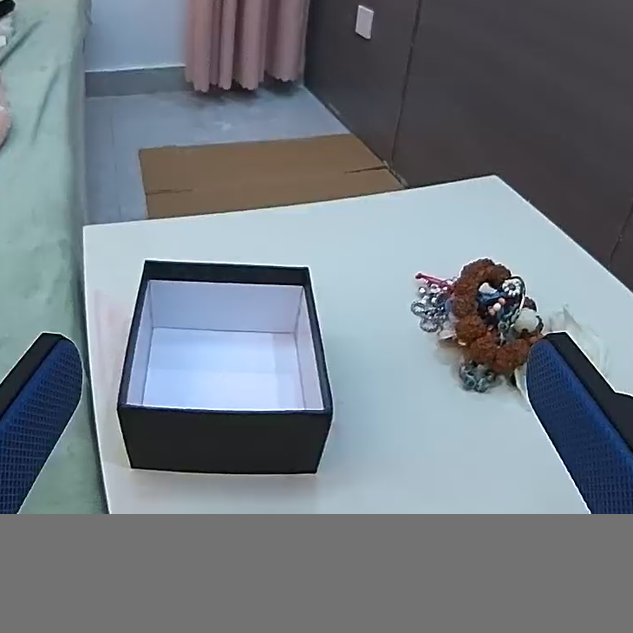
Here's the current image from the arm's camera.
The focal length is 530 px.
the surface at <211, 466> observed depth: 270 millimeters.
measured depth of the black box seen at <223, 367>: 337 millimeters.
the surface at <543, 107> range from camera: 918 millimeters.
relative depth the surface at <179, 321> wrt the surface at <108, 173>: -985 millimeters.
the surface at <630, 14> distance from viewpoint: 681 millimeters.
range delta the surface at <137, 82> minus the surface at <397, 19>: 444 millimeters.
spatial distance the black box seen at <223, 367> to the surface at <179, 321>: 45 millimeters.
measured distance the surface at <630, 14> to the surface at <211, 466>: 848 millimeters.
